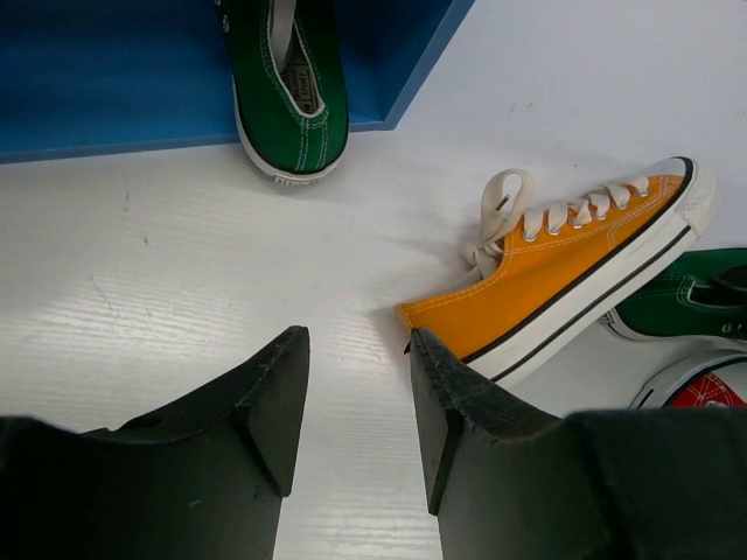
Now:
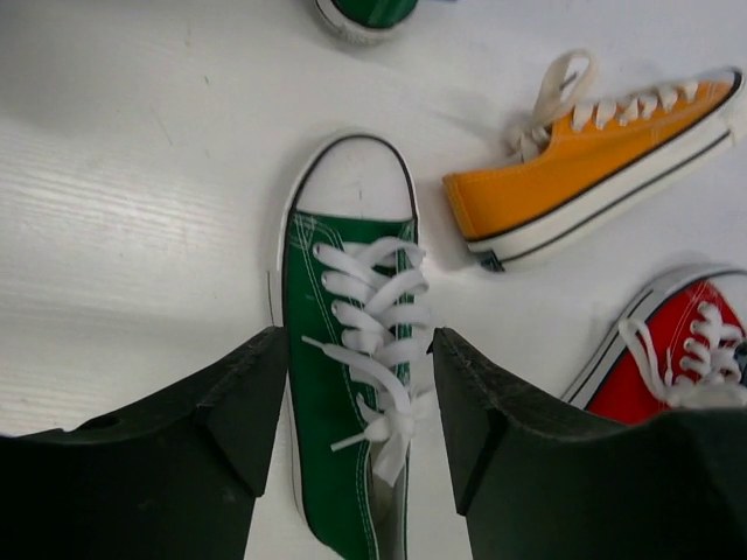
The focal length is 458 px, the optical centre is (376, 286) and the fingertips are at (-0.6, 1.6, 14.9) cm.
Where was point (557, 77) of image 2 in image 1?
[494, 197]
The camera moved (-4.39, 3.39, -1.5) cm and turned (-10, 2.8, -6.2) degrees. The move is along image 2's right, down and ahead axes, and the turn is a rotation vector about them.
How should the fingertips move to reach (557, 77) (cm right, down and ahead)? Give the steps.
In image 1: (494, 197)
Lens distortion: small
With the camera's turn undone = (494, 197) rotated by (10, -2.8, 6.2) degrees = (489, 125)
Disparity in x = 489 − 557 = -68 px
Pixels from centre = 489 − 376 = 113 px
Depth = (focal length × move right − pixels from centre × move ahead) ÷ disparity = (458 × (-4.39) − 113 × (-1.5)) ÷ (-68) = (-2010.62 − (-169.5)) ÷ (-68) = -1841.12 ÷ (-68) = 27.1 cm
Right of the camera ≈ 10.8 cm
Down from the camera ≈ -12.5 cm
Offset = (right, down, depth) − fingertips = (10.8, -12.5, 27.1) − (-0.6, 1.6, 14.9) = (11.4, -14.1, 12.2) cm
Is that point where the fingertips would close? no
